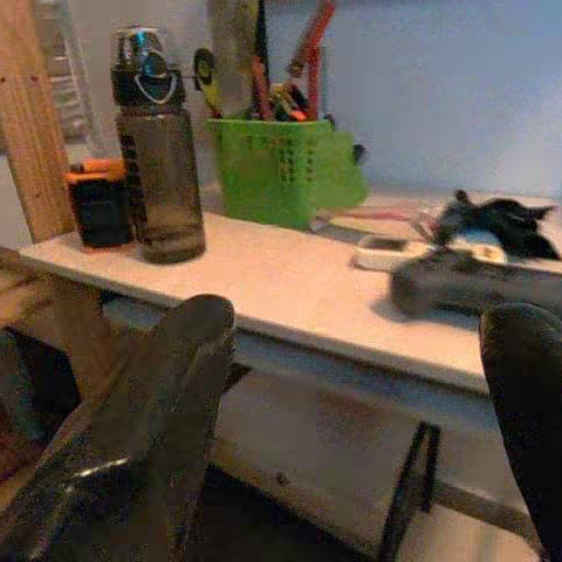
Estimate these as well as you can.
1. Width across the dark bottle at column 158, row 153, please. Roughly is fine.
7 centimeters
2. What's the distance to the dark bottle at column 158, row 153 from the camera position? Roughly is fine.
Its depth is about 47 centimeters.
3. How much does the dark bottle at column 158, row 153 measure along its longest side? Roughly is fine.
Approximately 23 centimeters.
